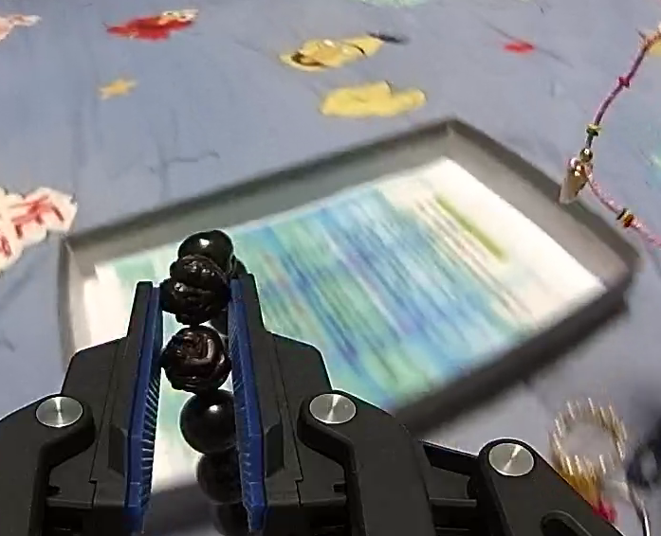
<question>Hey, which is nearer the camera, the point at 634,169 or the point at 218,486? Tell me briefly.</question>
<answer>The nearer one is the point at 218,486.</answer>
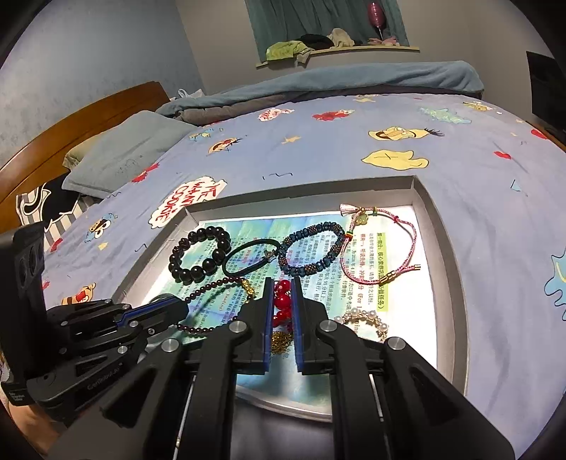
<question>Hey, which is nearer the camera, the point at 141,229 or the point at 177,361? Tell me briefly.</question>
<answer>The nearer one is the point at 177,361.</answer>
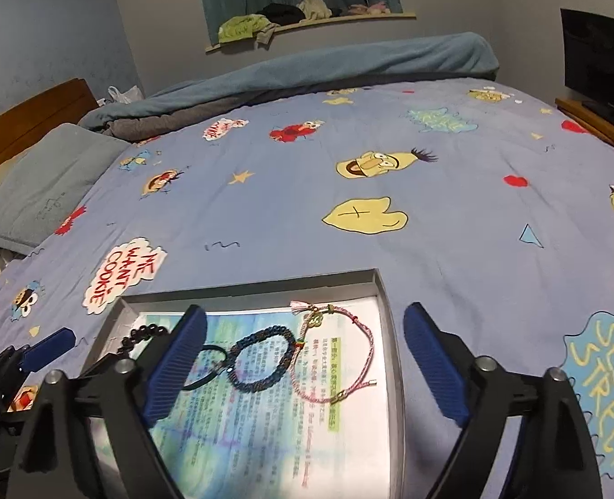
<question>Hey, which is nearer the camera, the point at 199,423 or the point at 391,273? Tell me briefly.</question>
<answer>The nearer one is the point at 199,423.</answer>
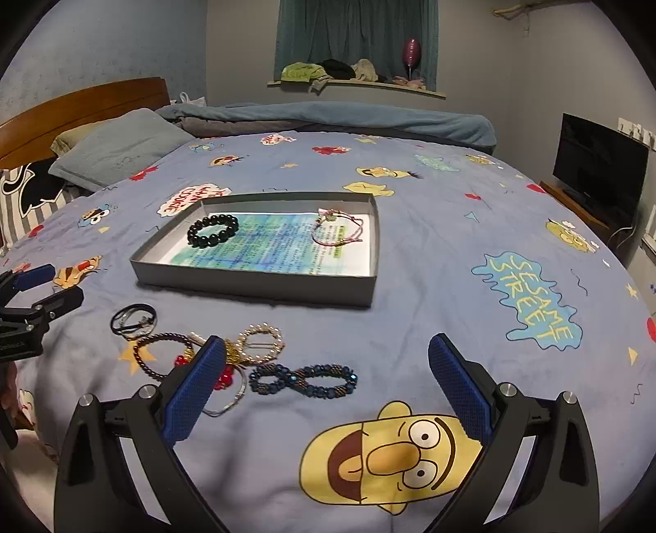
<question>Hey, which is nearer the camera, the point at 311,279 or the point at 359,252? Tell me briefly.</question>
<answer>The nearer one is the point at 311,279.</answer>
